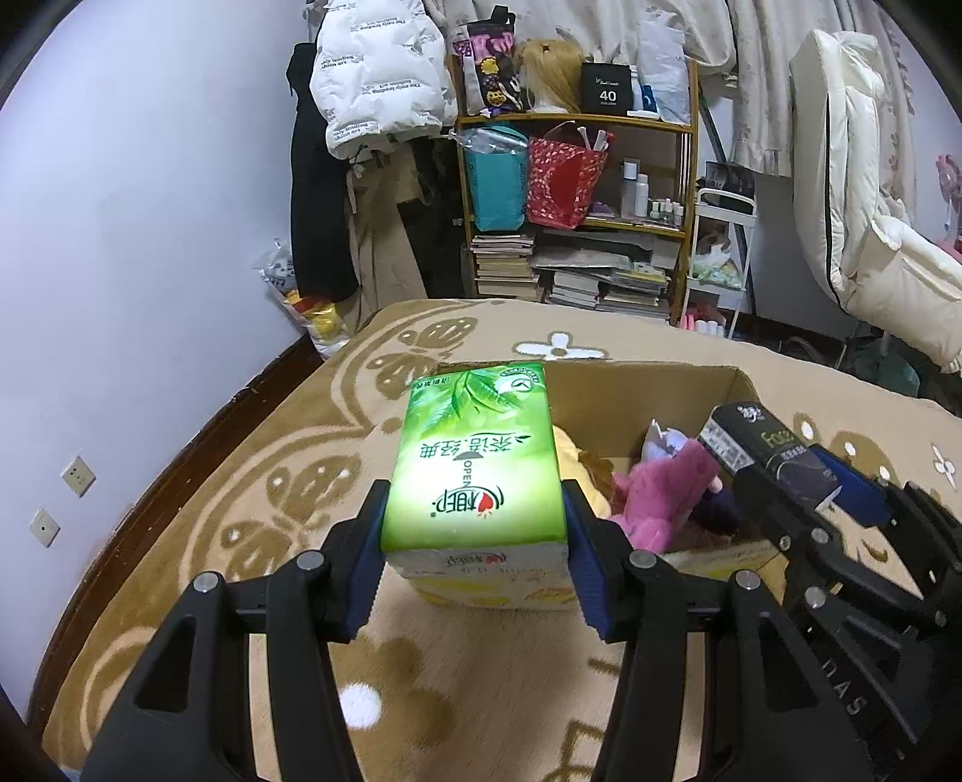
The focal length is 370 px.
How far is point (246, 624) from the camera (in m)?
0.060
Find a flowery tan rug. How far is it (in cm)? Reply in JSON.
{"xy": [445, 693], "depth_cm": 18.9}
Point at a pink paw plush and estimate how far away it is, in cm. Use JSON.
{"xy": [662, 489], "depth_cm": 19.2}
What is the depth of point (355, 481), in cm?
33.0
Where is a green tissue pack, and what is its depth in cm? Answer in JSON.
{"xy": [472, 530], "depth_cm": 9.2}
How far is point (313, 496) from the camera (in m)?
0.333
